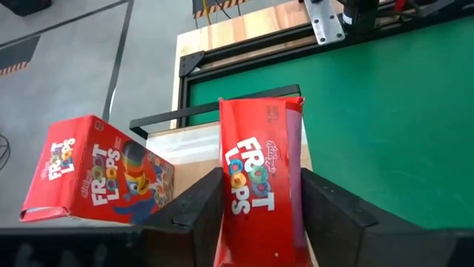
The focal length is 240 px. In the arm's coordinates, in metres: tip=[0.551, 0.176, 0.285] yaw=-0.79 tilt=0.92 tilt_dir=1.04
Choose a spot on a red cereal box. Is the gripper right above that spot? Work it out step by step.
Red cereal box: pixel (264, 185)
Where the gripper would land: (261, 177)
Gap right in the picture ≈ 0.004 m
Gap up in the picture ≈ -0.008 m
Picture right, in the arm's axes = (cos(yaw), sin(yaw)) = (cos(-0.79), sin(-0.79)) = (0.704, -0.710)
Picture up, in the arm's axes = (-sin(yaw), cos(yaw)) = (0.710, 0.704)
Move = gap right * picture right + gap up * picture up = 0.004 * (0.704, -0.710) + (-0.008) * (0.710, 0.704) = (-0.003, -0.008) m
Goal = tip + move = (0.551, 0.176) + (-0.003, -0.008) = (0.548, 0.168) m
Length of the move = sqrt((-0.003)^2 + (-0.008)^2) = 0.009 m
Lined up (within 0.02 m)? 0.009 < 0.02, so yes
